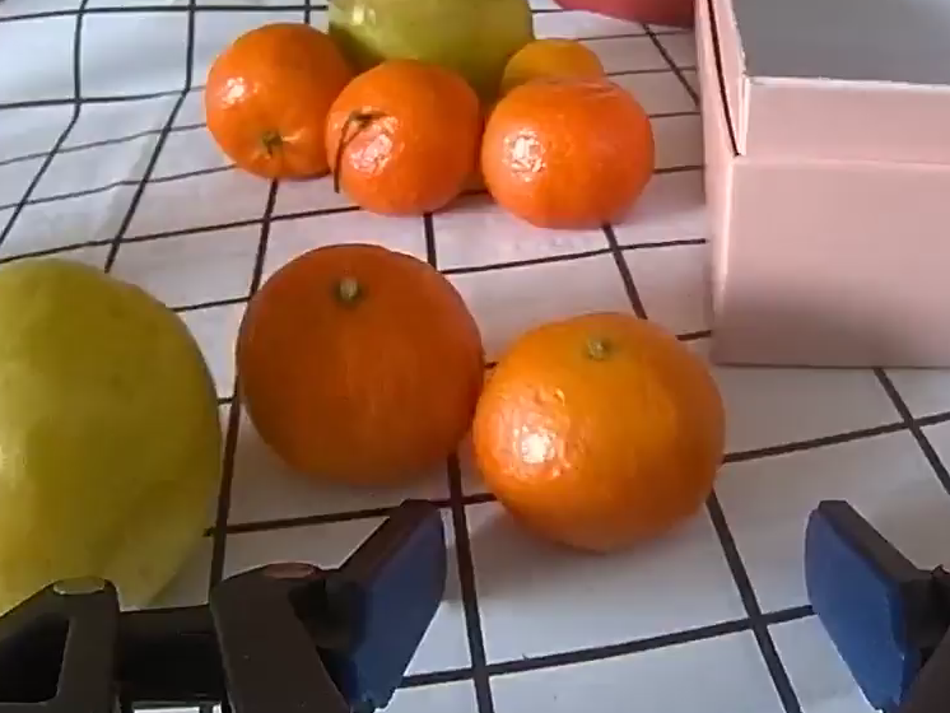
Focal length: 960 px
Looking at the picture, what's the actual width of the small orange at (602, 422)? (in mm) 42 millimeters
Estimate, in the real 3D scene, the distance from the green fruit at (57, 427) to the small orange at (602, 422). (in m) Estimated: 0.087 meters.
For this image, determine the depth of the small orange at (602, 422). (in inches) Looks like 6.0 inches.
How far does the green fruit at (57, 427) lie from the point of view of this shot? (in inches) Maybe 5.0 inches.
